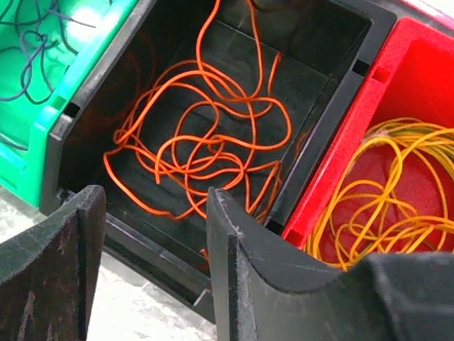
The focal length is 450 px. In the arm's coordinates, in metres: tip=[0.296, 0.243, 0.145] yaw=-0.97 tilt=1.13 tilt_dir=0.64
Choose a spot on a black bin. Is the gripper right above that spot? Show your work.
Black bin: pixel (323, 26)
Spot straight below the gripper: (182, 227)
Gap right in the image ≈ 0.082 m
Gap up in the image ≈ 0.104 m
Image right, in the arm's axes = (cos(yaw), sin(yaw)) = (cos(-0.97), sin(-0.97)) = (0.565, -0.825)
Image up, in the arm's axes = (-sin(yaw), cos(yaw)) = (0.825, 0.565)
Move = gap right × image right + gap up × image up = 0.082 × (0.565, -0.825) + 0.104 × (0.825, 0.565) = (0.132, -0.009) m
New position = tip + move = (0.296, 0.243) + (0.132, -0.009) = (0.428, 0.234) m
Length of the move = √(0.132² + (-0.009)²) = 0.132 m
Lined up (within 0.02 m)? 0.132 ≥ 0.02, so no
